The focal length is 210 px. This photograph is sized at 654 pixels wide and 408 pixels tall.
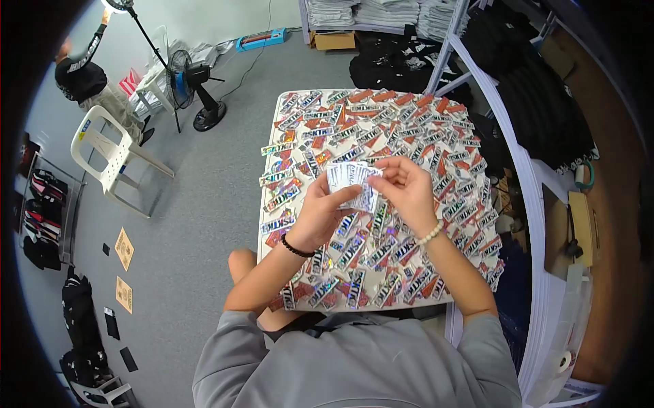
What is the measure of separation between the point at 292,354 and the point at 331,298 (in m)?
0.192

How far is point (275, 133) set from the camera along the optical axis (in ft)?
1.659

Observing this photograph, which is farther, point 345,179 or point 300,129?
point 300,129

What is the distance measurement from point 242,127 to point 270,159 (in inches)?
33.57

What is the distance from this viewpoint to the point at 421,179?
262mm

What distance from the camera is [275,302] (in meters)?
0.398

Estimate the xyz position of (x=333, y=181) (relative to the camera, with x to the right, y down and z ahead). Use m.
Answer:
(-0.001, -0.050, 0.311)

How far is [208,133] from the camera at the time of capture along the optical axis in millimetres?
1135

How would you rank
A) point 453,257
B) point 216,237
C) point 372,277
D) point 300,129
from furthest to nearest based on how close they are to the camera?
1. point 216,237
2. point 300,129
3. point 372,277
4. point 453,257

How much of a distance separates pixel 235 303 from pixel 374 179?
0.979 ft

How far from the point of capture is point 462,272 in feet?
0.890

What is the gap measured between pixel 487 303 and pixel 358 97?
588 mm

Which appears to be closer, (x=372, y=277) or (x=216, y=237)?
(x=372, y=277)

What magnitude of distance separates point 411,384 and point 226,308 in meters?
0.313

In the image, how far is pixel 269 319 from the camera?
471mm

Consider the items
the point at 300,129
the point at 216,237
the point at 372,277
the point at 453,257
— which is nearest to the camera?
the point at 453,257

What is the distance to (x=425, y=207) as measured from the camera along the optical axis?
0.871ft

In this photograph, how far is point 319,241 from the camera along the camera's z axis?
0.976ft

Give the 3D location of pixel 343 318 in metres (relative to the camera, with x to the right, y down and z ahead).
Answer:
(0.023, 0.258, 0.470)

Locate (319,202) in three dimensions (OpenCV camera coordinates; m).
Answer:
(-0.019, -0.016, 0.275)

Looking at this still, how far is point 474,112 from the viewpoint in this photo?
0.987 m

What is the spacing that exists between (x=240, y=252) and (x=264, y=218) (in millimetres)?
123
